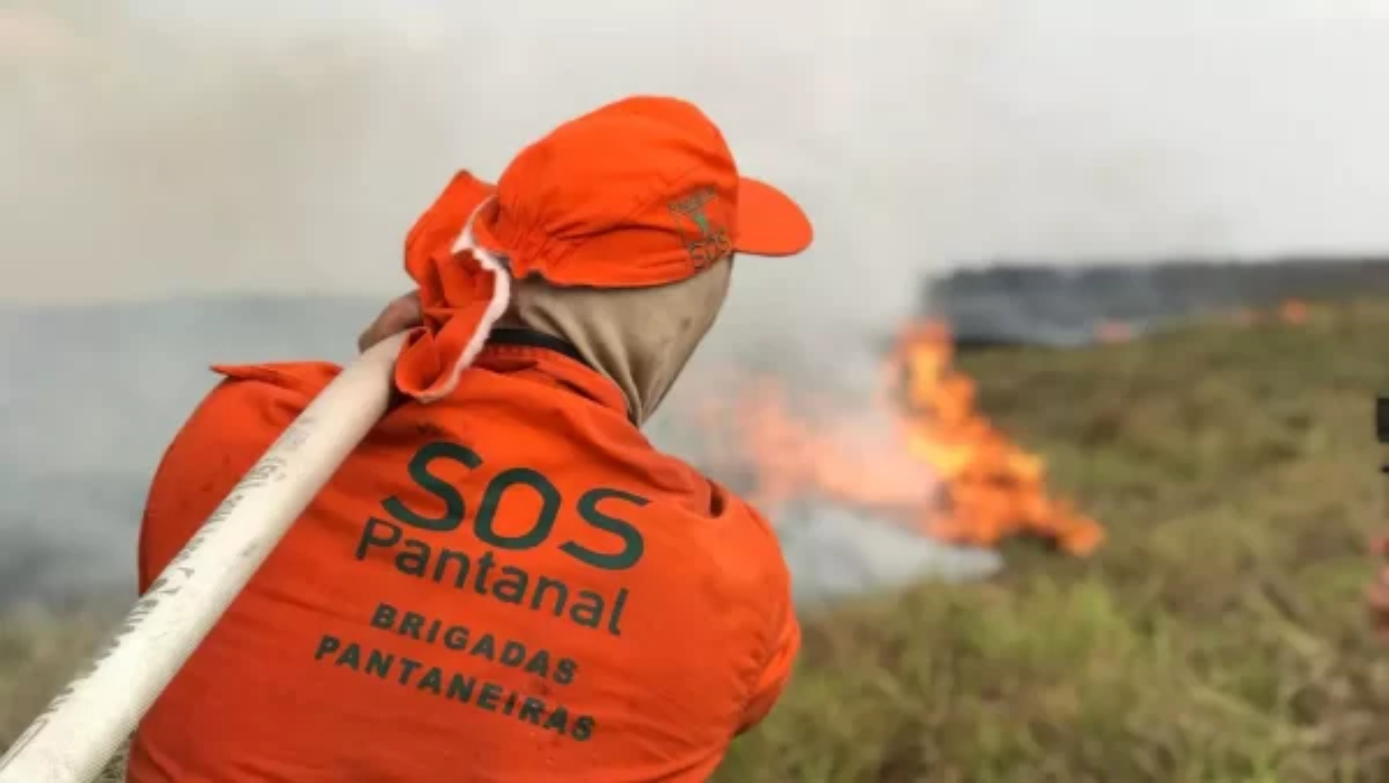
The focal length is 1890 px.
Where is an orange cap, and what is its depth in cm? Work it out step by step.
Position in the image: (582, 223)
Opposite edges: (420, 293), (735, 163)
Apparent span = sqrt((735 - 420)**2 + (293 - 163)**2) = 341 px
Actual span ~ 24.0 cm
Distance = focal length * actual span / apparent span = 1890 * 24.0 / 341 = 133.0 cm
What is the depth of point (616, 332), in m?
1.350
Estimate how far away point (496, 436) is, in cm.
127.2
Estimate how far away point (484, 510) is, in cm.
125.8
